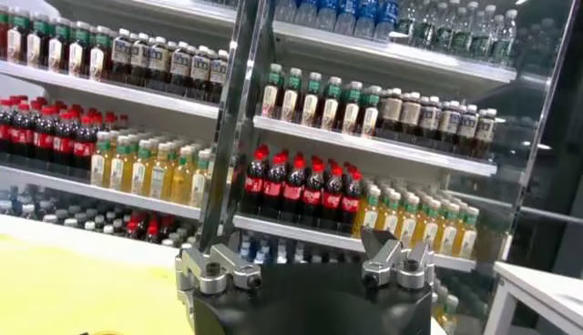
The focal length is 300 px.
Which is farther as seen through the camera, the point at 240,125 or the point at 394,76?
the point at 394,76

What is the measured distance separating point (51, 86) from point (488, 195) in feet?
6.07

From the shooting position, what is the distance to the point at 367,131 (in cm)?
106.9

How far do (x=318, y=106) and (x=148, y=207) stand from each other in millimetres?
691

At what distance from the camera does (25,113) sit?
40.84 inches

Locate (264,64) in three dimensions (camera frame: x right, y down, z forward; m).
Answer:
(-0.103, -0.364, 1.029)

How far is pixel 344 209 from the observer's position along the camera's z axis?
1.07m

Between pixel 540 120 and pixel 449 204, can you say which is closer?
pixel 540 120

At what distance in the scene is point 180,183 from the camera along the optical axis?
3.486ft

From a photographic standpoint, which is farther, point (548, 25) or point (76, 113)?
point (76, 113)

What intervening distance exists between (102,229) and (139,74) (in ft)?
1.89

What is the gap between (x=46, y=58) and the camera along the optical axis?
1054 mm

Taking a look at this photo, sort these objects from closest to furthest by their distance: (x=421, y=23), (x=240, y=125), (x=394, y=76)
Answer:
(x=240, y=125) < (x=421, y=23) < (x=394, y=76)

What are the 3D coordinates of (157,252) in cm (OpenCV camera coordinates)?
(-24.3, 14.4, 52.9)

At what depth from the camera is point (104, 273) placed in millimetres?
435

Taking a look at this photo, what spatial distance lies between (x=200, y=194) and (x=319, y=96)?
0.54 meters

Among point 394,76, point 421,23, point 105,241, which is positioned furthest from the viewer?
point 394,76

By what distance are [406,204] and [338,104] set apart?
430 millimetres

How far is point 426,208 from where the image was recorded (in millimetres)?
1079

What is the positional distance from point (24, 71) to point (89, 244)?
893 millimetres

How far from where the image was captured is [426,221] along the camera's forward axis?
1.06 m

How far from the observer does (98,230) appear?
42.70 inches

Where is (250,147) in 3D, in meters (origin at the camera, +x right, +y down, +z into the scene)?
(-0.157, -0.085, 1.081)
